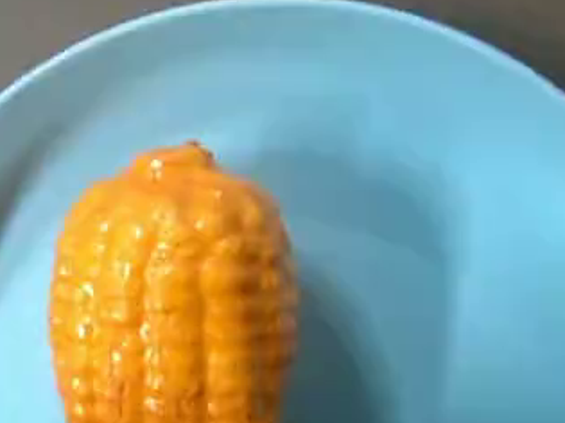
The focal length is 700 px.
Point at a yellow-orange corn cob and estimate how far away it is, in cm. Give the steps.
Location: (173, 287)
Edges: (60, 388), (282, 388)
Span in pixels = 282 − 60 = 222 px
Actual span ≈ 3.9 cm
Depth = focal length × actual span ÷ span in pixels = 700 × 3.9 ÷ 222 = 12.3 cm
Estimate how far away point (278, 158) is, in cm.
15.4
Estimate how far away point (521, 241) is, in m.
0.152
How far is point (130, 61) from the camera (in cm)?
14.7
